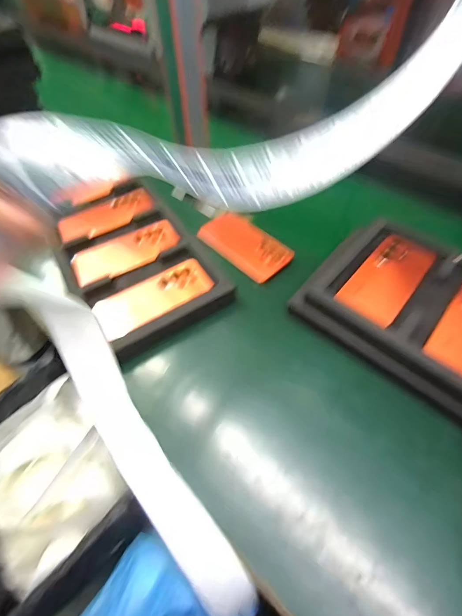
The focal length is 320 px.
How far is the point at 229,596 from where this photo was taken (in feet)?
1.034

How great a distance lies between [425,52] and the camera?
25.9 cm

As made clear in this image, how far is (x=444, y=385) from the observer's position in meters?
0.369

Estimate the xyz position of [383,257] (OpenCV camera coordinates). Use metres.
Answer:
(0.236, -0.082, 0.481)

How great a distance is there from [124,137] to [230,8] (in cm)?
122.5

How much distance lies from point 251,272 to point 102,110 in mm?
1759

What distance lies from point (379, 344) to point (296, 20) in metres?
1.948

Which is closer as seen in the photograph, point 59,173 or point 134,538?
point 59,173

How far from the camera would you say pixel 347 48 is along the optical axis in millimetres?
1171

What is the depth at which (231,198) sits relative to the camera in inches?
10.41

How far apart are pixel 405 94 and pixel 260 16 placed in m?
1.177

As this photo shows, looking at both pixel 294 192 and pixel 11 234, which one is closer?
pixel 11 234

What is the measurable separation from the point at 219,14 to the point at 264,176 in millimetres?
1123

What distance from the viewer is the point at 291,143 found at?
29.2 cm

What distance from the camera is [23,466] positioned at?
1.854 feet

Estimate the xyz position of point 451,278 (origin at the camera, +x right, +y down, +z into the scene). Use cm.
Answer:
(31.6, -4.5, 44.5)

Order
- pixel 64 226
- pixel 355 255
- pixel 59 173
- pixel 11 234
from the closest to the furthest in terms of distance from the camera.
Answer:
pixel 59 173 < pixel 11 234 < pixel 355 255 < pixel 64 226

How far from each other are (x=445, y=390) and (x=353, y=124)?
31.1 cm

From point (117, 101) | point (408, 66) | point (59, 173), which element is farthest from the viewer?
point (117, 101)

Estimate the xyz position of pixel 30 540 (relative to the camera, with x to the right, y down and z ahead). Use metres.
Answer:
(-0.314, 0.360, 0.533)

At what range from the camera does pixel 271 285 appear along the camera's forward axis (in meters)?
0.515

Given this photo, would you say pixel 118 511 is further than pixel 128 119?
No

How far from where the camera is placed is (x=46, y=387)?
633 millimetres
